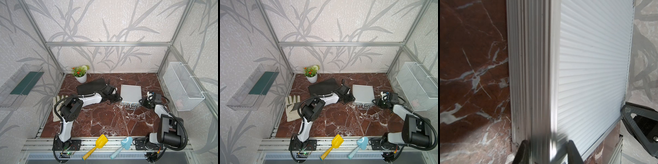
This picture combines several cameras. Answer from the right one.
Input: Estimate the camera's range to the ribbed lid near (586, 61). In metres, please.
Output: About 0.100 metres.
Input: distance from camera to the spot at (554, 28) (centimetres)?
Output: About 6.9 centimetres.
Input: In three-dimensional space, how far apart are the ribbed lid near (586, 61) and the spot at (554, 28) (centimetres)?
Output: About 4.5 centimetres.
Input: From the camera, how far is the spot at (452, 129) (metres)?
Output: About 0.093 metres.
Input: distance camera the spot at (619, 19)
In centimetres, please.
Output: About 15.5 centimetres.
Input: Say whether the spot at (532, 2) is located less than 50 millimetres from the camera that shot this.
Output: No.
